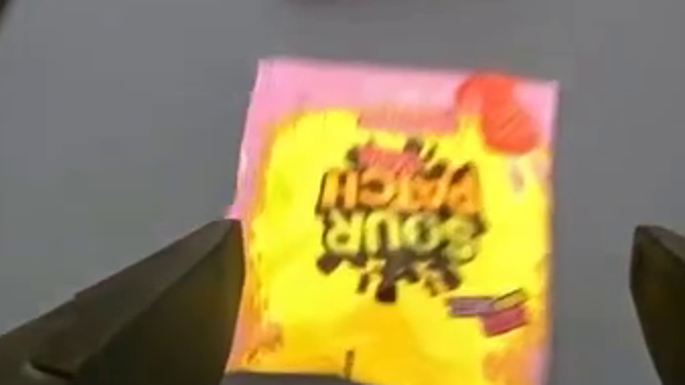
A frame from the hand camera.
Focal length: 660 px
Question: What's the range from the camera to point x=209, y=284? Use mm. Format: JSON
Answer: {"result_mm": 91}

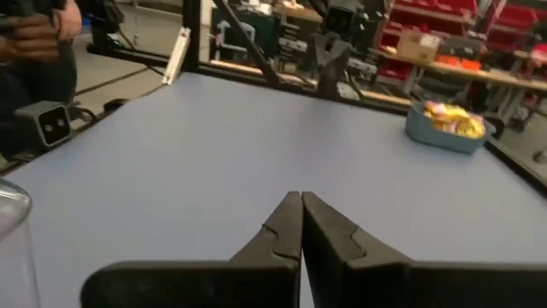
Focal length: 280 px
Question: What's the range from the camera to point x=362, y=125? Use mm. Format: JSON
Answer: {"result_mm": 595}

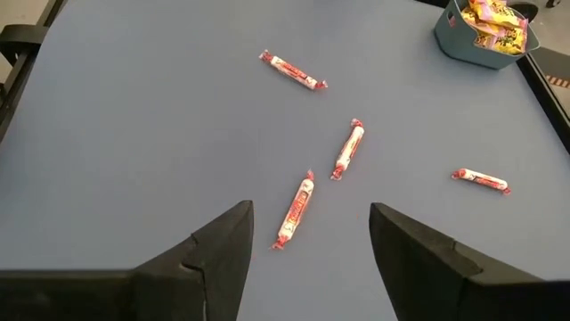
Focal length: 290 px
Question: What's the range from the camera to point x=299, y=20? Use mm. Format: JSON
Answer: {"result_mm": 423}

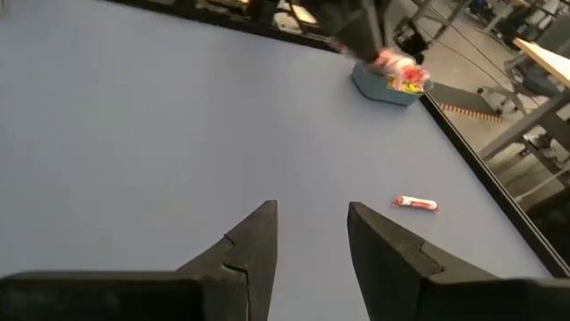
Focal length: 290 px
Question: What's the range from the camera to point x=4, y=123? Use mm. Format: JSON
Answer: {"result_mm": 271}

